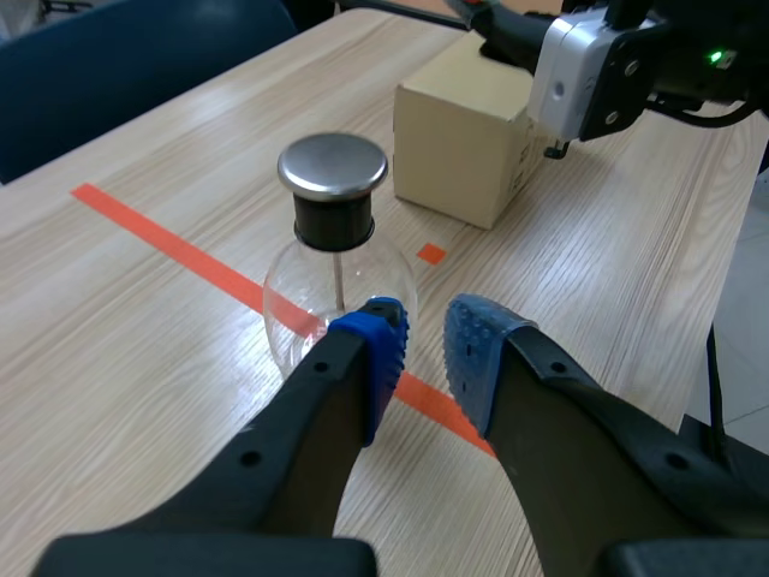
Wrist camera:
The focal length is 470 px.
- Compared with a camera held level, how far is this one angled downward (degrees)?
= 49
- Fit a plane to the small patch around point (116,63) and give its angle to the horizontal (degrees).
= 43
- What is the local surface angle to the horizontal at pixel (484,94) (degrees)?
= 1
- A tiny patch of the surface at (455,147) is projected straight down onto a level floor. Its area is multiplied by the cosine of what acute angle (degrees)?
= 89
